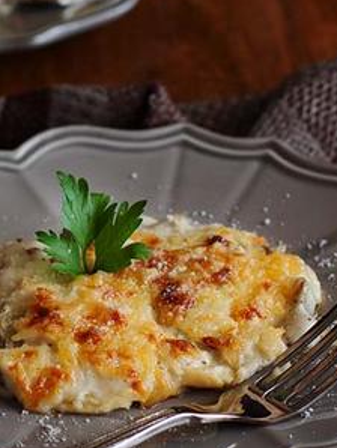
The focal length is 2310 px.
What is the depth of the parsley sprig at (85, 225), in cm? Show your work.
Endpoints: (38, 245), (146, 245)
Actual size ≈ 4.3 cm
Apparent size = 146 - 38 = 108 px
Distance from the camera = focal length · actual size / apparent size = 2310 · 4.3 / 108 = 92.0 cm
